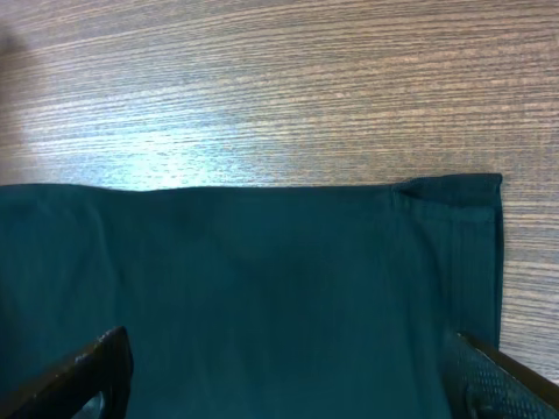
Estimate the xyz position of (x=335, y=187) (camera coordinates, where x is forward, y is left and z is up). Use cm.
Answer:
(19.3, -2.9, 1.1)

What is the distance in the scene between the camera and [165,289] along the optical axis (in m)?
0.232

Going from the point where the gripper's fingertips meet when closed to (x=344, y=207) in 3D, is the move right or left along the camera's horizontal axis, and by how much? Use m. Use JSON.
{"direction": "right", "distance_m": 0.029}

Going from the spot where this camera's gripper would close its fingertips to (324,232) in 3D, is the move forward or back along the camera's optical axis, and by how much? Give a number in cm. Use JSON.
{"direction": "forward", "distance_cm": 10.0}

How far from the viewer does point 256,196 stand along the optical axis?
0.210 metres

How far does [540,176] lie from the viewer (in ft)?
0.522

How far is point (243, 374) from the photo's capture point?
211 mm

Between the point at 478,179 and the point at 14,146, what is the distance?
31.2 centimetres

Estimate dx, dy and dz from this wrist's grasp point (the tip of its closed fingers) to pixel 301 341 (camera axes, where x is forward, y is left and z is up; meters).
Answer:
(0.104, -0.008, -0.035)

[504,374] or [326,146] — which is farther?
[326,146]

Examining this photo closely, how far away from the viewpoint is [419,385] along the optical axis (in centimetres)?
17.6

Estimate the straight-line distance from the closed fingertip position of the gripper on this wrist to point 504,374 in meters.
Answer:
0.047

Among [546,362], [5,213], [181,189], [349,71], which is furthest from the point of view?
[5,213]

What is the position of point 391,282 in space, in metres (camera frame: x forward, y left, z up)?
(0.182, -0.055, -0.035)

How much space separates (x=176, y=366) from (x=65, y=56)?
8.75 inches

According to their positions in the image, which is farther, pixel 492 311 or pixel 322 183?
pixel 322 183

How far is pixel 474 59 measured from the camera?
0.170 m

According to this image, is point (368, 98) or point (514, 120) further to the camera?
point (368, 98)

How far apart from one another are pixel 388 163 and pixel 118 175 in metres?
0.170

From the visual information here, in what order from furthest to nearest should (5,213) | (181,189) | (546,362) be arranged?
(5,213), (181,189), (546,362)

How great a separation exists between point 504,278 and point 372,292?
6.0 cm

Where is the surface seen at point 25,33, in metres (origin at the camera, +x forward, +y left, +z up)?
(0.283, 0.187, 0.130)

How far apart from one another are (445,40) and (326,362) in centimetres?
16.9

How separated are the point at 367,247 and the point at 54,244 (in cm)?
21.6

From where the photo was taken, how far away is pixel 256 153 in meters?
0.211

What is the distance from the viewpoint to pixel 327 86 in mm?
196

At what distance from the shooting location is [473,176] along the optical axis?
169mm
